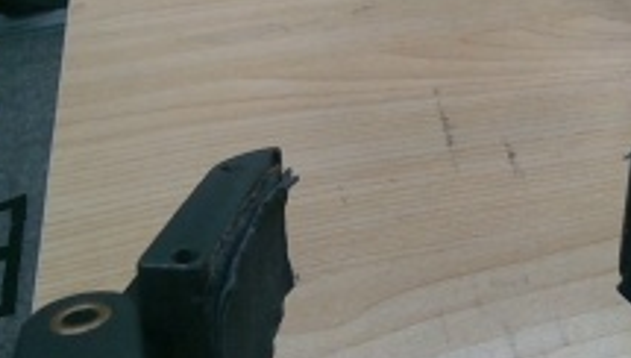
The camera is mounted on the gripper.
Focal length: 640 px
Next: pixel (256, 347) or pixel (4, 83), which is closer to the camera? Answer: pixel (256, 347)
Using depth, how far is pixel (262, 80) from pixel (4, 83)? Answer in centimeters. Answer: 102.8 cm
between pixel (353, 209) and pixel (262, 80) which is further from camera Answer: pixel (262, 80)
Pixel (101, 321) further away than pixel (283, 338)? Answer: no
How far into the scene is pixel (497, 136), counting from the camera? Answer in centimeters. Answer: 23.5 cm
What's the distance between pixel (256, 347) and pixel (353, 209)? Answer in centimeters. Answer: 14.0 cm
